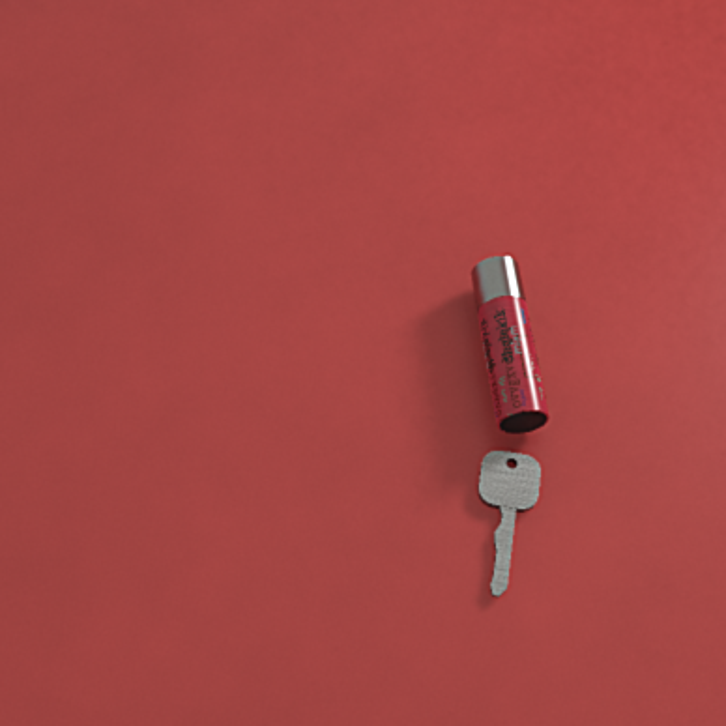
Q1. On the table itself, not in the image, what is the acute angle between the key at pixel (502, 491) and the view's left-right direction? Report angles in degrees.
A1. Approx. 80 degrees

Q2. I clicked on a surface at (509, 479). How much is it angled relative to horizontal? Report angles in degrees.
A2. Approx. 0 degrees

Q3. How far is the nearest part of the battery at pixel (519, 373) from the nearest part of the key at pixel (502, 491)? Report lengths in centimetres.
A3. Approx. 0.8 centimetres

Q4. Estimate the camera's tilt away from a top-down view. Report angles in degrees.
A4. Approx. 31 degrees

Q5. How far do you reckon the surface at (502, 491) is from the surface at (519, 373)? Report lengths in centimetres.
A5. Approx. 4.1 centimetres

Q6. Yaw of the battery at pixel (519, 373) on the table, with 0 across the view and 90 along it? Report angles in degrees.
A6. Approx. 85 degrees

